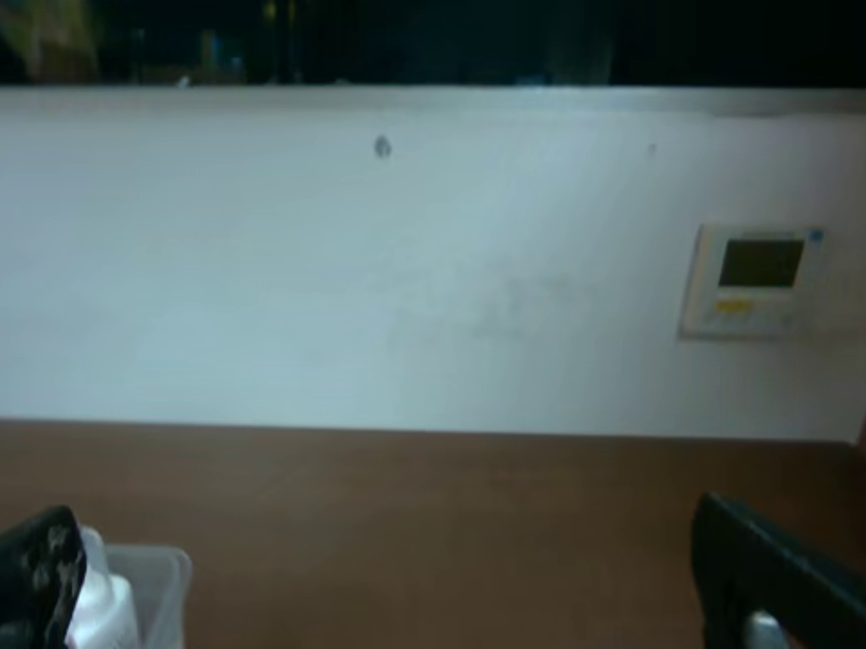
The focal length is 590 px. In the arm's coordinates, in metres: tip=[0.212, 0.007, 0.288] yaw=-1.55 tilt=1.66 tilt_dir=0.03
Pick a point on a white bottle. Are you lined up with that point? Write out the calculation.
White bottle: at (101, 610)
Spot straight below the gripper: below the image
Gap right in the image ≈ -0.141 m
Gap up in the image ≈ 0.164 m
Image right, in the arm's axes = (cos(yaw), sin(yaw)) = (cos(-1.55), sin(-1.55)) = (0.021, -1.000)
Image up, in the arm's axes = (-sin(yaw), cos(yaw)) = (1.000, 0.021)
Move = gap right * image right + gap up * image up = -0.141 * (0.021, -1.000) + 0.164 * (1.000, 0.021) = (0.161, 0.144) m
Target = tip + move = (0.212, 0.007) + (0.161, 0.144) = (0.373, 0.151) m
Distance to move = sqrt(0.161^2 + 0.144^2) = 0.216 m
Lined up (within 0.02 m)? 0.216 >= 0.02, so no
